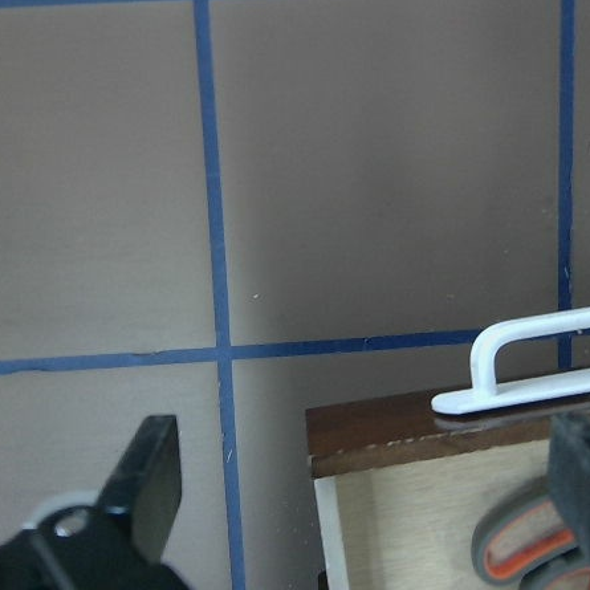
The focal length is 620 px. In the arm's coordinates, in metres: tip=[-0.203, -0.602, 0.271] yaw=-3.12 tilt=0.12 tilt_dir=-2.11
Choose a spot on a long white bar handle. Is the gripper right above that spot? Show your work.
Long white bar handle: pixel (484, 397)
Where the gripper would land: (321, 284)
Offset right in the picture ≈ 0.065 m
Offset up in the picture ≈ -0.030 m
Picture right, in the arm's axes = (cos(yaw), sin(yaw)) = (cos(-3.12), sin(-3.12)) = (-1.000, -0.022)
Picture up, in the arm's axes = (-sin(yaw), cos(yaw)) = (0.022, -1.000)
Move = offset right * picture right + offset up * picture up = 0.065 * (-1.000, -0.022) + (-0.030) * (0.022, -1.000) = (-0.066, 0.029) m
Goal = tip + move = (-0.203, -0.602) + (-0.066, 0.029) = (-0.269, -0.573) m
Length of the move = sqrt((-0.066)^2 + 0.029^2) = 0.072 m
Lined up (within 0.02 m)? 0.072 >= 0.02, so no
